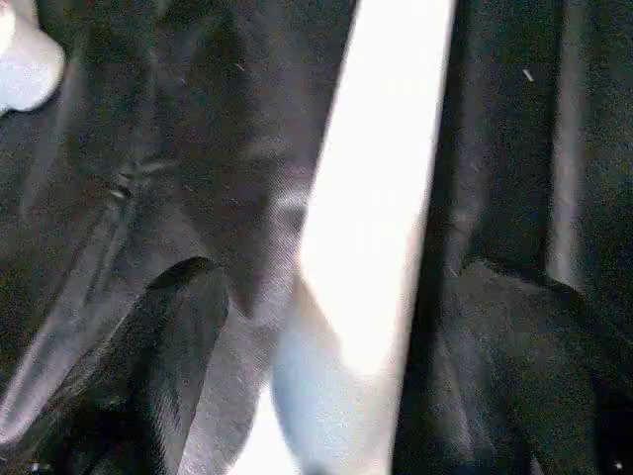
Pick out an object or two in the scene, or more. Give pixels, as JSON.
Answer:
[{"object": "white leg", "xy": [366, 247]}]

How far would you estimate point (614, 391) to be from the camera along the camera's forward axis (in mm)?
54

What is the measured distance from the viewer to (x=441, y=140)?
0.458ft
